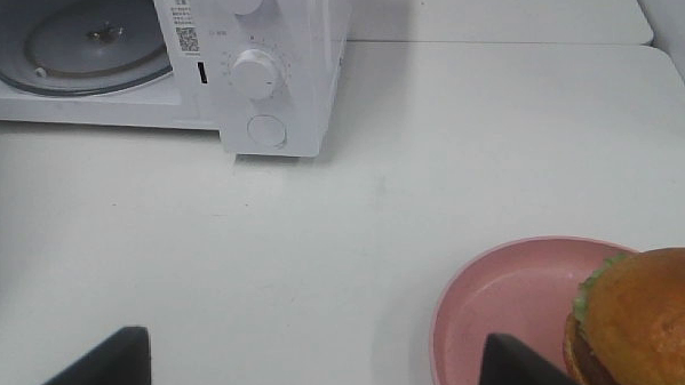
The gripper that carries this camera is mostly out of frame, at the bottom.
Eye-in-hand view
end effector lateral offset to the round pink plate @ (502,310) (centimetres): right: 14
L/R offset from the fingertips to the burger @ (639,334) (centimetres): right: 17
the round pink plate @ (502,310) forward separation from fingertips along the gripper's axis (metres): 0.26
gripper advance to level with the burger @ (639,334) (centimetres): 15
